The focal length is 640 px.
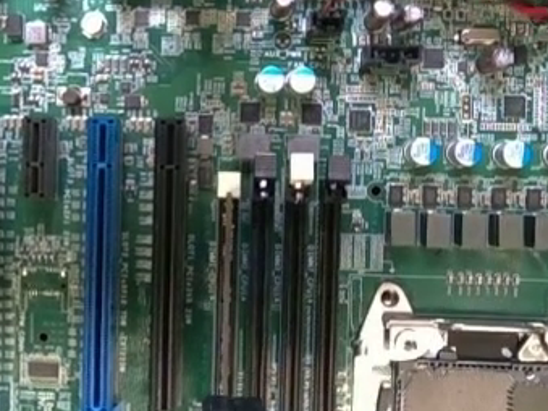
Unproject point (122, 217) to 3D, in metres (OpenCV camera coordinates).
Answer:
(-0.048, 0.004, 0.197)

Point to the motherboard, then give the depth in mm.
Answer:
(154,267), 190 mm

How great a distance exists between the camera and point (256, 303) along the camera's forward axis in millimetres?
196

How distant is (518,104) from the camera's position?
0.664 ft

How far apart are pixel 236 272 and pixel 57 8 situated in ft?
0.330

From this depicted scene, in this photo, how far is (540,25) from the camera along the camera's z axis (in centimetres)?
20.2

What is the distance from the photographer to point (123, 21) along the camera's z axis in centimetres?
19.4

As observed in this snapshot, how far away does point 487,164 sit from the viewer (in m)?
0.203

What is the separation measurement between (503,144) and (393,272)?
50 millimetres

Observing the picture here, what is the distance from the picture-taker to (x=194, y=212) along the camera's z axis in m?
0.198

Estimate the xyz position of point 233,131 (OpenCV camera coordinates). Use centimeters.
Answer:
(-1.3, -2.3, 19.8)

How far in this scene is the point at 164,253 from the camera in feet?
0.618

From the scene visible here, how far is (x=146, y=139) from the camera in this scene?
0.196 m

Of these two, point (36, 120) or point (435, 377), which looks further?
point (435, 377)

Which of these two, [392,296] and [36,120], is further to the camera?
[392,296]

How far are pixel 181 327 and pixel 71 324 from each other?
3.5 centimetres

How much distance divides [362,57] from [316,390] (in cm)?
10.2
